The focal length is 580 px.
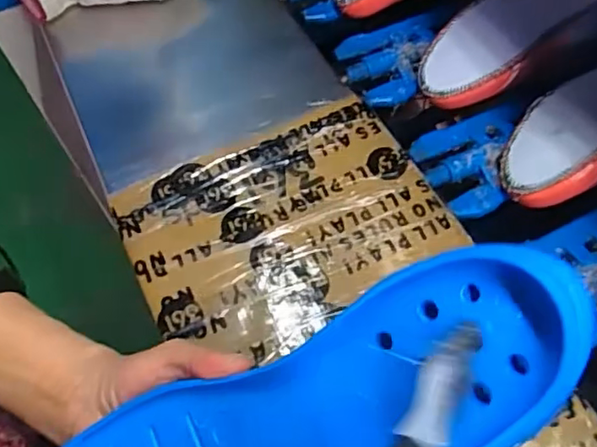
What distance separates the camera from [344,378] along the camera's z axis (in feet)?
0.863

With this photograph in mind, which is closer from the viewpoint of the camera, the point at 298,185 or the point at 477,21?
the point at 298,185

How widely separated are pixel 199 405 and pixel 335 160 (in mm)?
262

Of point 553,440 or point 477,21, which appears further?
point 477,21

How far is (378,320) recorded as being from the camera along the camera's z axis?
0.261 meters

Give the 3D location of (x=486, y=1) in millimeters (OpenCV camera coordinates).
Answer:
(184, -219, 550)

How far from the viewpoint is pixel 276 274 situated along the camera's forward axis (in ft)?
1.477

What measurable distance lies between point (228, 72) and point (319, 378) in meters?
0.537

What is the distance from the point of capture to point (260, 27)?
65.1 centimetres

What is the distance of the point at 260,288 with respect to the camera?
0.444 m

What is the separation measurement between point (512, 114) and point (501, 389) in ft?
1.229

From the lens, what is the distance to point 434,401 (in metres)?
0.220

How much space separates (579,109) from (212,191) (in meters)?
0.327

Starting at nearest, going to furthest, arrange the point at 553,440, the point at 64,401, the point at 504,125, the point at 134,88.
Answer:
1. the point at 64,401
2. the point at 553,440
3. the point at 504,125
4. the point at 134,88

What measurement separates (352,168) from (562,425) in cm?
24.3

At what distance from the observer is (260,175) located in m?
0.490

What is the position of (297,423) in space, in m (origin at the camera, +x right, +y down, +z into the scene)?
(0.000, 0.090, 0.272)

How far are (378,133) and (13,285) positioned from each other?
1.013 feet

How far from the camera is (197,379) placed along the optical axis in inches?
11.36

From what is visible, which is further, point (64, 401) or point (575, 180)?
point (575, 180)

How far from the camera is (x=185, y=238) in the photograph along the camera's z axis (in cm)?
46.4

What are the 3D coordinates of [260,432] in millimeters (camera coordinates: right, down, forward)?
(-18, 97, 280)

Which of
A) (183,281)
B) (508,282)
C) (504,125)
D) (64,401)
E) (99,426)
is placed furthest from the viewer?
(504,125)
